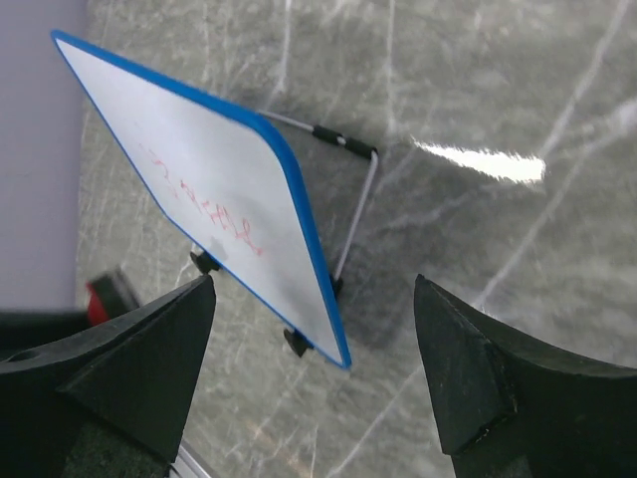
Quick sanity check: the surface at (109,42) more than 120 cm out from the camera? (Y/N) N.
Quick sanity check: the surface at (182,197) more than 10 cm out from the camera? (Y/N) Y.
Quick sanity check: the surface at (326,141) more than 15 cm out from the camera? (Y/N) Y.
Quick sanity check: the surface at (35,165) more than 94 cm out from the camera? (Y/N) N.
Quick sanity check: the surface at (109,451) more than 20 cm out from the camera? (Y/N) N.
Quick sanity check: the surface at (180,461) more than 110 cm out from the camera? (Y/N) N.
